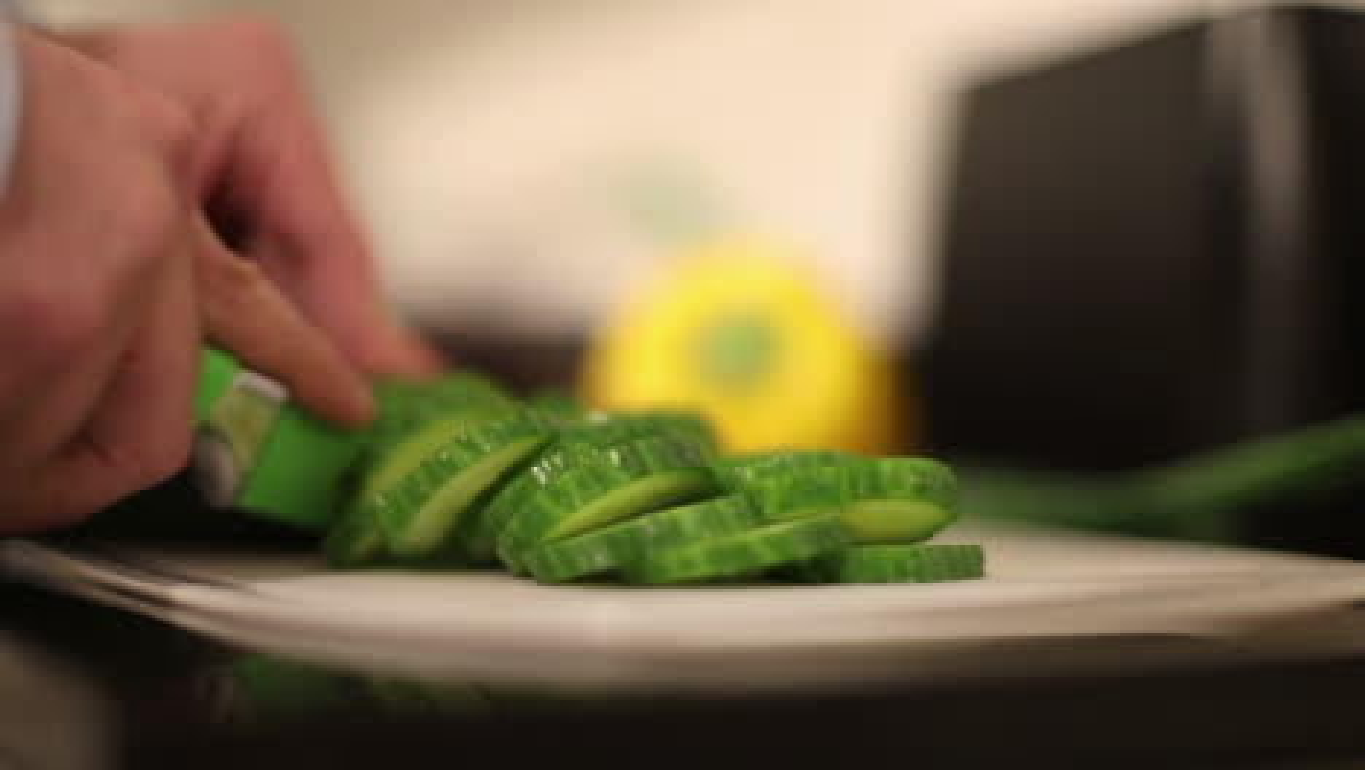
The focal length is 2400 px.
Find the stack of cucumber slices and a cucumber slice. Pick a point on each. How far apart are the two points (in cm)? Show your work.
Stack of cucumber slices: pixel (628, 497), depth ≈ 39.5 cm
Cucumber slice: pixel (640, 538), depth ≈ 38.6 cm
Difference in the image plane ≈ 0.6 cm
Depth difference = 39.5 - 38.6 = 0.9 cm
Straight-line distance = sqrt(difference in the image plane^2 + depth difference^2) = sqrt(0.6^2 + 0.9^2) = 1.1 cm
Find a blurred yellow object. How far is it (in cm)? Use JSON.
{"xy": [751, 357], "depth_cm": 70.4}
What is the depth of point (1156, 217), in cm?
63.9
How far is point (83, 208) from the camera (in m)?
0.360
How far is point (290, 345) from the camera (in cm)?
42.5
